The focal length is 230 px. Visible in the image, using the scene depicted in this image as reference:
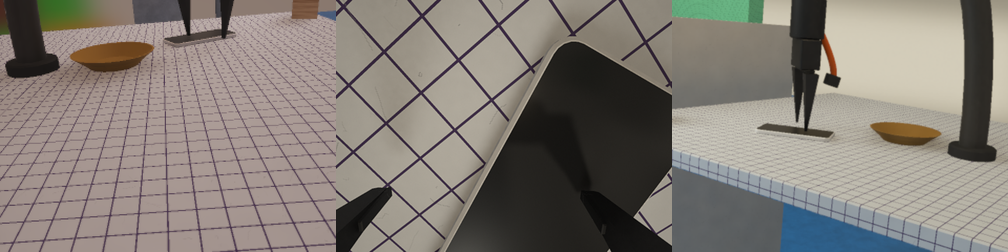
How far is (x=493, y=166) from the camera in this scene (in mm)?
95

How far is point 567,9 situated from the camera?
87mm

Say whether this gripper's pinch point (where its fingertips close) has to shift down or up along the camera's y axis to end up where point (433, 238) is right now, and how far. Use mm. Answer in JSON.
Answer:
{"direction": "down", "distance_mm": 28}

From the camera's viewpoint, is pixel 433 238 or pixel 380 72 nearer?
pixel 380 72

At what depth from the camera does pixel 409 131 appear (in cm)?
9.9

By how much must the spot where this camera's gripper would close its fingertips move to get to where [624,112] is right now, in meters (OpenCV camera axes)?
(0.055, -0.034, -0.006)

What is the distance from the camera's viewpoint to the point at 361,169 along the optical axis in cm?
10.3

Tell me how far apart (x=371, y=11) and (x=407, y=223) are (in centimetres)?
9.5

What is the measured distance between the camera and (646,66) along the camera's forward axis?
9.3 centimetres

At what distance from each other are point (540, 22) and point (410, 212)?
0.342 ft

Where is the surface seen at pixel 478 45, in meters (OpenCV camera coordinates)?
(-0.010, -0.032, 0.090)

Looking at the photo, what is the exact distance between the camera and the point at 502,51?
0.091 m

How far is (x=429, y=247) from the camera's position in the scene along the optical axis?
0.114m

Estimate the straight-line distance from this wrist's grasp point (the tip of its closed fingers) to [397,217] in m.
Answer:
0.050

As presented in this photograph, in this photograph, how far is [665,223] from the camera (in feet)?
0.370

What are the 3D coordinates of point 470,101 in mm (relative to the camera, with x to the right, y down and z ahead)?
(-14, -10, 96)

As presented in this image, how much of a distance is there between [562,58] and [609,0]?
3.0 centimetres

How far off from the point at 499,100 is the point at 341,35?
0.220 ft

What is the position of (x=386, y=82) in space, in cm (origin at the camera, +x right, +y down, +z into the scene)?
(-4.8, -1.8, 9.3)

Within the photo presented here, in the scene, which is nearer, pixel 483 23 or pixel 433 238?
pixel 483 23

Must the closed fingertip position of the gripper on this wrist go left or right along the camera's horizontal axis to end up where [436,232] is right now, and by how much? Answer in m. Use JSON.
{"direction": "left", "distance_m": 0.027}

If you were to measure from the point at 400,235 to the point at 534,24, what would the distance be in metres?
0.116

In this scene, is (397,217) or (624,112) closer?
(624,112)

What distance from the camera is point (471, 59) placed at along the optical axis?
0.091 m

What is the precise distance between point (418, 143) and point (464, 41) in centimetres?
4.9
